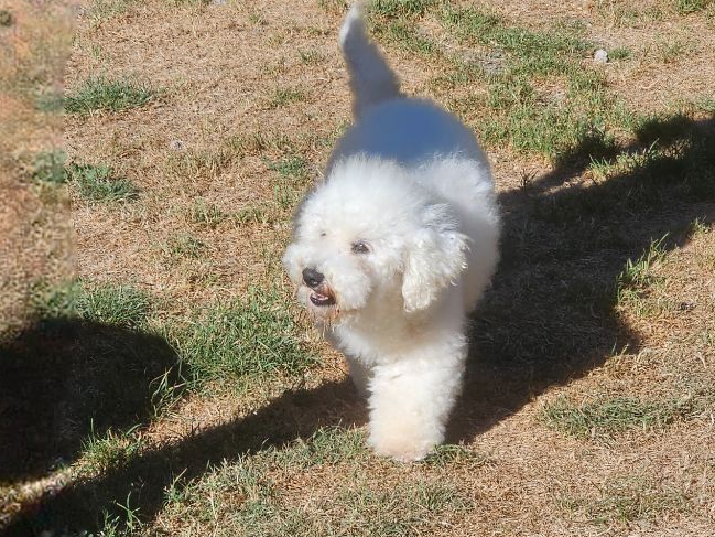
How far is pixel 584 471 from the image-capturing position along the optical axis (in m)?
3.58

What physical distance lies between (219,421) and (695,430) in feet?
5.25

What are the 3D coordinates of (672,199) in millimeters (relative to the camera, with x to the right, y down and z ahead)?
(1500, -331, 5296)

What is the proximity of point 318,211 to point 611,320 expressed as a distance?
4.94 ft

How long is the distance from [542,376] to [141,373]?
4.78ft

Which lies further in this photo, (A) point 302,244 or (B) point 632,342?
(B) point 632,342

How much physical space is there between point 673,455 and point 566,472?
0.37 metres

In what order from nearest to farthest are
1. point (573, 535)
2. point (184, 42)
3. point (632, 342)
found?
point (573, 535) < point (632, 342) < point (184, 42)

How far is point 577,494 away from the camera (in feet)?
11.4

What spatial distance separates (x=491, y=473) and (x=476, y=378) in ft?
1.91

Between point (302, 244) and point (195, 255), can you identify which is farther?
point (195, 255)

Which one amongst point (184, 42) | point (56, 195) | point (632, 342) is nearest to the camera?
point (632, 342)

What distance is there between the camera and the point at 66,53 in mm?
6590

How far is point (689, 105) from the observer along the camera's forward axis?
19.9 feet

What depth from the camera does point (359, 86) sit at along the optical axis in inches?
183

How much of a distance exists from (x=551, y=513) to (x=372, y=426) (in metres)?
0.65

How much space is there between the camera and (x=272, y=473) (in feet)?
11.4

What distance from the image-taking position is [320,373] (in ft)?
13.3

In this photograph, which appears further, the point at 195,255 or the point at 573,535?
the point at 195,255

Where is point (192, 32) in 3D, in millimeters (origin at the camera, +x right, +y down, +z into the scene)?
(-1051, -1500, 7014)

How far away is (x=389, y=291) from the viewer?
3.50m

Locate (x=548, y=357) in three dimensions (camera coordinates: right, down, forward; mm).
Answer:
(719, 336, 4210)

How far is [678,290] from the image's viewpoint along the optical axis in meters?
4.60
